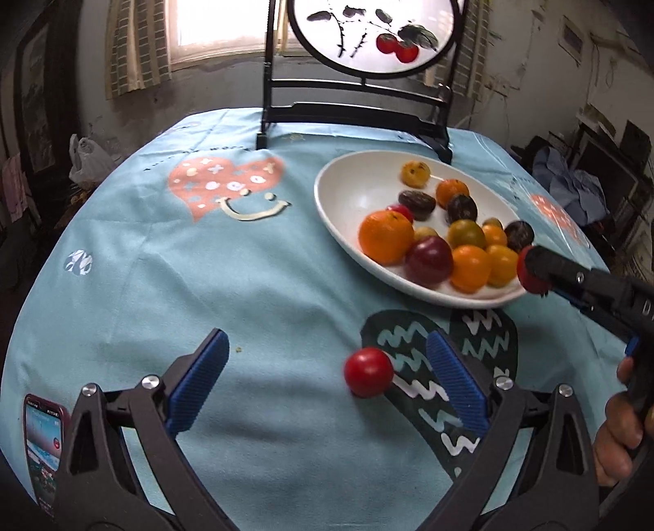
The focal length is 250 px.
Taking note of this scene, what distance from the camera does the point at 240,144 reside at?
14.59 inches

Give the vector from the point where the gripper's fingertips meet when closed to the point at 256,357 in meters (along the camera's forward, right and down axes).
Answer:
(0.021, -0.046, 0.030)

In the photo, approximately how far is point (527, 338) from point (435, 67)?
91.2cm

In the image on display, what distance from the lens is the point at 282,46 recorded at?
2.345 feet

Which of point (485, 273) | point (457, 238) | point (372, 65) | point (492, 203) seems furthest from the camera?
point (372, 65)

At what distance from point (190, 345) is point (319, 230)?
15.5cm

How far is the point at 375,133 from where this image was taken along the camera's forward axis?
47.1 centimetres

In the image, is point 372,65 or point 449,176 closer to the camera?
point 449,176

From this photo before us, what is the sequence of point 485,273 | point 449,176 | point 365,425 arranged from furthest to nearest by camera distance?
point 449,176 > point 485,273 > point 365,425

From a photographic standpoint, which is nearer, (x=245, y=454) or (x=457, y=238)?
(x=245, y=454)

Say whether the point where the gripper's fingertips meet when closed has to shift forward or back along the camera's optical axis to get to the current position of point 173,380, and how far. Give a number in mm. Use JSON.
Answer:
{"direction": "back", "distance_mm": 63}

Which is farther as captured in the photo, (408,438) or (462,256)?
(462,256)

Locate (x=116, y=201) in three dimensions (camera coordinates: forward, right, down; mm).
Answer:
(231, -270, -74)

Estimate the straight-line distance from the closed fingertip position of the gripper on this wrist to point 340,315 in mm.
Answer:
50

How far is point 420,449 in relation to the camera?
116mm

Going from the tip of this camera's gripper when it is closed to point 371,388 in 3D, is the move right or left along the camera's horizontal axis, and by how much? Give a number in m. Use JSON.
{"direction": "right", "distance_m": 0.026}

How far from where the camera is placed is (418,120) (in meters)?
0.427

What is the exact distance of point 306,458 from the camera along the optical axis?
0.110 metres

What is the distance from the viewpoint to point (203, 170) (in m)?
0.288

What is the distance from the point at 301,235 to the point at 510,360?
223 millimetres

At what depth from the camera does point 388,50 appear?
0.316 meters

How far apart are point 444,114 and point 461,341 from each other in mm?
442

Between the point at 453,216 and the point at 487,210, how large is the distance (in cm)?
9.3

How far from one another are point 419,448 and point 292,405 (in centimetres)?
8.6

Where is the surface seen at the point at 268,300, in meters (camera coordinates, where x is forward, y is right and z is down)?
(0.181, -0.044, 0.030)

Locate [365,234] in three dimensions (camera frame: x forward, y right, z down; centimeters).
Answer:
(19.7, 3.1, -1.9)

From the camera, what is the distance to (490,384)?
0.213 ft
